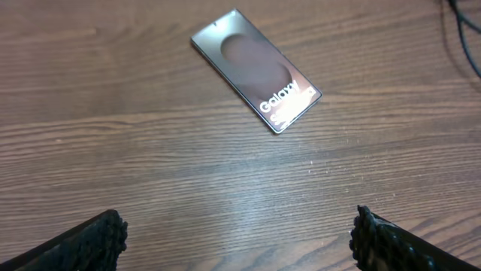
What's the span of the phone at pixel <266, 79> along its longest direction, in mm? about 162 millimetres
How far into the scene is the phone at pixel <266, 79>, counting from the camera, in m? about 0.295 metres
